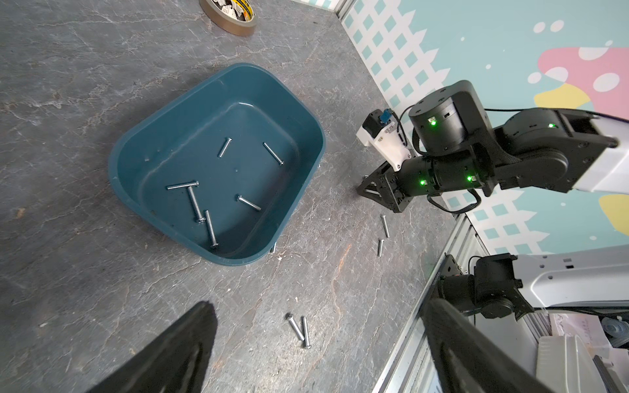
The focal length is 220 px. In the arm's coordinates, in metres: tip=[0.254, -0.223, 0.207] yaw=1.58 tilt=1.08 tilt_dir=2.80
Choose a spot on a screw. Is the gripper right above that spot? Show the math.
Screw: pixel (239, 197)
Spot straight below the gripper: (220, 319)
Offset right in the image: about -0.005 m (as if seen from straight overhead; perspective puts the point's pixel right of the landing spot)
Offset up in the image: about 0.133 m
Image right, in the arm's axes = (cos(yaw), sin(yaw)) = (cos(1.58), sin(1.58)) = (-0.009, 1.000)
Image up, in the arm's axes = (-sin(yaw), cos(yaw)) = (-1.000, -0.009)
Move = offset right * image right + offset up * image up = -0.005 * (-0.009, 1.000) + 0.133 * (-1.000, -0.009) = (-0.133, -0.006) m
Target = tip + move = (0.254, -0.223) + (-0.133, -0.006) = (0.121, -0.229) m
Length of the move = sqrt((-0.133)^2 + (-0.006)^2) = 0.133 m
Lined up (within 0.02 m)? 0.133 >= 0.02, so no
